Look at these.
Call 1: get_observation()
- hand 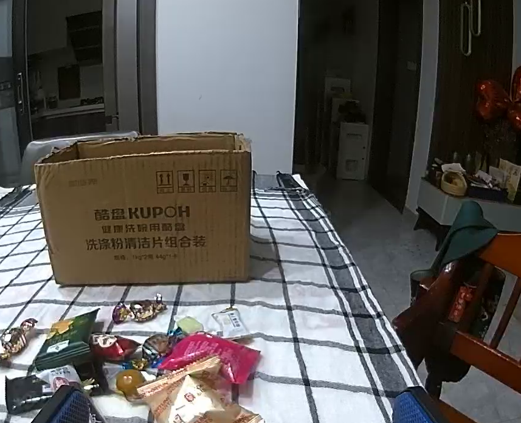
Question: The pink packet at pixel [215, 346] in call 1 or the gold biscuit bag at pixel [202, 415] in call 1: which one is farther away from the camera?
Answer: pink packet

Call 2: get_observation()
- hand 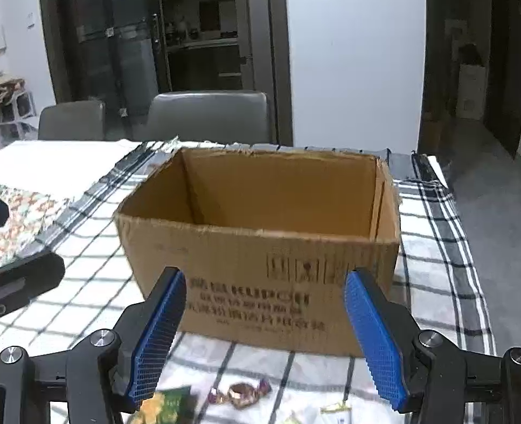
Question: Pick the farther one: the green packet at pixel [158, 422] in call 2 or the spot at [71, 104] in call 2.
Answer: spot at [71, 104] in call 2

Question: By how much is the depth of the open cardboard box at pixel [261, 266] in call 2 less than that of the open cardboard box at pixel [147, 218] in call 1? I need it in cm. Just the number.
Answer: 13.3

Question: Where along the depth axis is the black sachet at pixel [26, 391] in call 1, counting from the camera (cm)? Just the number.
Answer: 23.1

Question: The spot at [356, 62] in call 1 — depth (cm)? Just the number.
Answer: 366.1

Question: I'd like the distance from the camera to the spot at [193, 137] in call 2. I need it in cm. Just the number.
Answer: 83.7

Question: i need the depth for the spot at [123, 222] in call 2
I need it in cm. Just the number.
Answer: 26.2

